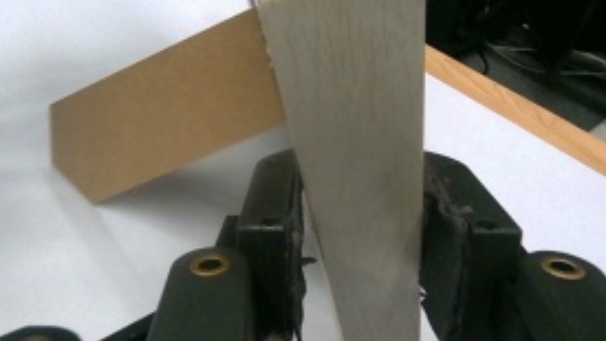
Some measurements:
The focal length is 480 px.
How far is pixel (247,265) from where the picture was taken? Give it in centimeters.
7.1 centimeters

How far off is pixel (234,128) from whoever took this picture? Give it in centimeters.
22.9 centimeters

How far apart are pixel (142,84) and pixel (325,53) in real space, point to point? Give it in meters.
0.217 meters

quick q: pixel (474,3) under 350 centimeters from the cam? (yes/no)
yes

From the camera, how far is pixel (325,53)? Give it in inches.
2.5 inches

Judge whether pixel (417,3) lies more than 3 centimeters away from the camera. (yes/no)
yes

